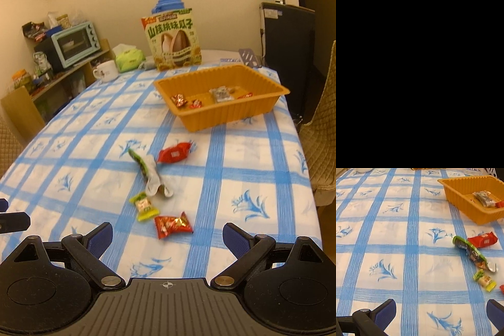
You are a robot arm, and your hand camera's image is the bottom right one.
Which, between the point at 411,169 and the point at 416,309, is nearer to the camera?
the point at 416,309

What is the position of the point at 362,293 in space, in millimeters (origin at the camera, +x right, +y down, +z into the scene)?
(-108, 75, 287)

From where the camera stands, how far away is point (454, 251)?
0.37 meters

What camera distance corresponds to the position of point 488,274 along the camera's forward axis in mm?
328

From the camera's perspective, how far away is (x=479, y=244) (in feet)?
1.21

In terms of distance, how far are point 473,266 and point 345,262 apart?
0.28m

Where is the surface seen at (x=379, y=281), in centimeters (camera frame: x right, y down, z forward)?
(-7.8, 5.4, 30.8)

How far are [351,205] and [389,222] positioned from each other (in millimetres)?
172

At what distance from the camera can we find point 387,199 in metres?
0.52

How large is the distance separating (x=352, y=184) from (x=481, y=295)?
62.5 cm

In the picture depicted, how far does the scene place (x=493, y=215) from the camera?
0.43 m

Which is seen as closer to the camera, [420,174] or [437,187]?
[437,187]

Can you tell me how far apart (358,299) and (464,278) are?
0.676 feet

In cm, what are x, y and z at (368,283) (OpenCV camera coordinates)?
(-10.0, 5.8, 30.3)

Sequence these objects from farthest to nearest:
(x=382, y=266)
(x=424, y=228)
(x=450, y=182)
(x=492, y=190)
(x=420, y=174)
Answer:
(x=420, y=174)
(x=492, y=190)
(x=450, y=182)
(x=424, y=228)
(x=382, y=266)

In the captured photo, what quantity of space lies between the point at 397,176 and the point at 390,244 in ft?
1.38

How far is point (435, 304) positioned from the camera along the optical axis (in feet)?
0.92

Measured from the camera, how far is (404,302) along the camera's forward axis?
11.03 inches

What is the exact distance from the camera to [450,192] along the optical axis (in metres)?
0.48

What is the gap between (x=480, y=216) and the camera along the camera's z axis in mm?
417

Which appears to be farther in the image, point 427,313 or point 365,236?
point 365,236

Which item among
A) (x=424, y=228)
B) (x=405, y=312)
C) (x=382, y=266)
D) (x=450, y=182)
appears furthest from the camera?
(x=450, y=182)

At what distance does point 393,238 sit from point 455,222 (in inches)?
6.83
